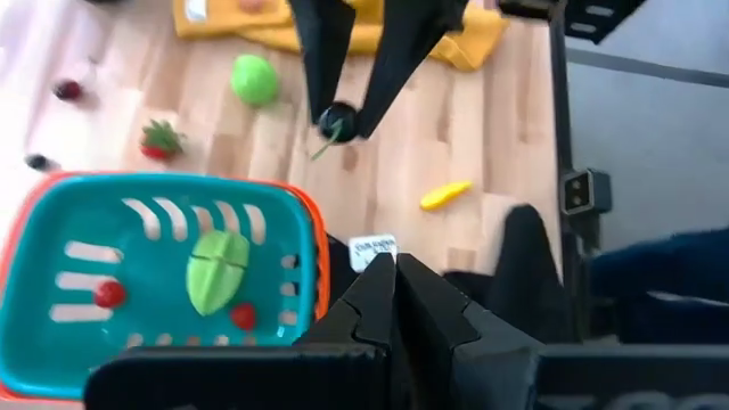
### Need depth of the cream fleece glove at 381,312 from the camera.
not found

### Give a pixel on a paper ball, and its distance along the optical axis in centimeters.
paper ball not found

